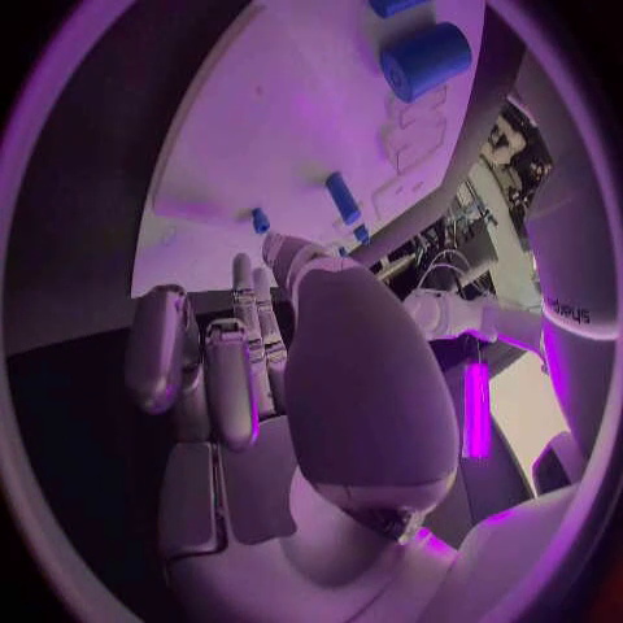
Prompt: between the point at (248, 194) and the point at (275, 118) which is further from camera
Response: point at (248, 194)

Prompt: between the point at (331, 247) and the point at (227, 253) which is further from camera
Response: point at (331, 247)

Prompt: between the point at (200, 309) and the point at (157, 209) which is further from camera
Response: point at (200, 309)

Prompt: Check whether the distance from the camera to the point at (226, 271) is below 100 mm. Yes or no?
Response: No

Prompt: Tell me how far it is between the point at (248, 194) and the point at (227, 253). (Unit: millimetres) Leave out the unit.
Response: 72

